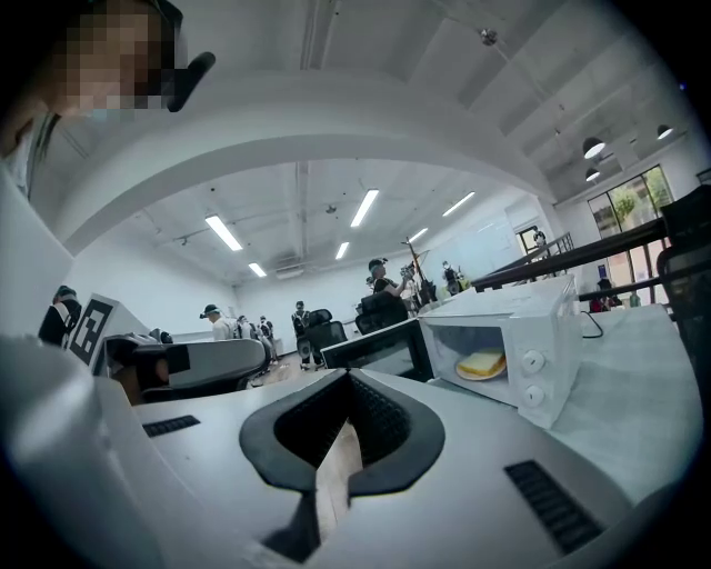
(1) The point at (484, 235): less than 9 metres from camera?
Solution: Yes
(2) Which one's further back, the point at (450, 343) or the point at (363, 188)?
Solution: The point at (363, 188)
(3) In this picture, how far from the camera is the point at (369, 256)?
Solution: 5.61 metres
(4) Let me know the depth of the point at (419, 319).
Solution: 0.56 metres
